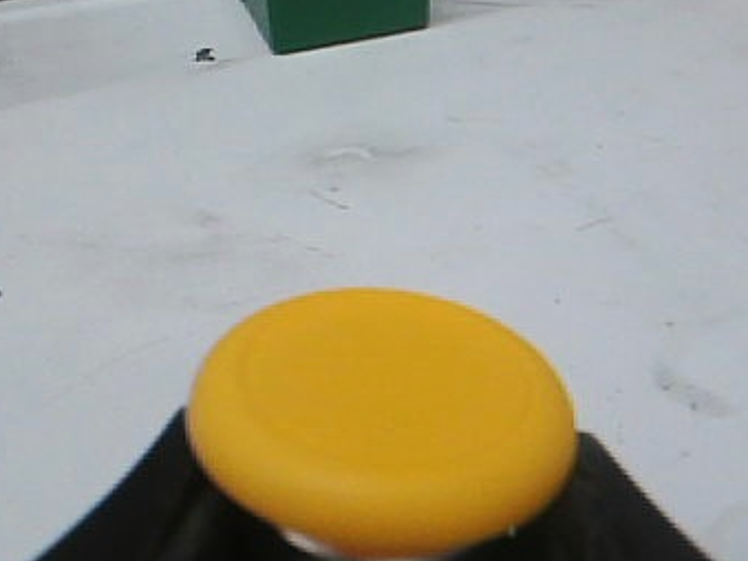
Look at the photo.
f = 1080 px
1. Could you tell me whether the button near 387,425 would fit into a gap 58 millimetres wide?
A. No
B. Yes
B
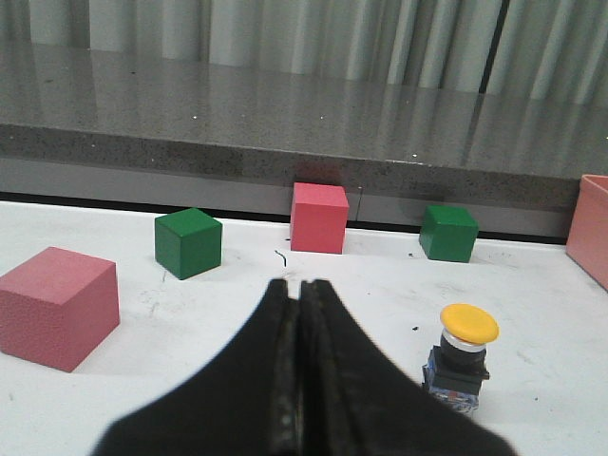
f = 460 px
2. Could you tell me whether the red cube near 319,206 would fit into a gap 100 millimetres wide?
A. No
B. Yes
B
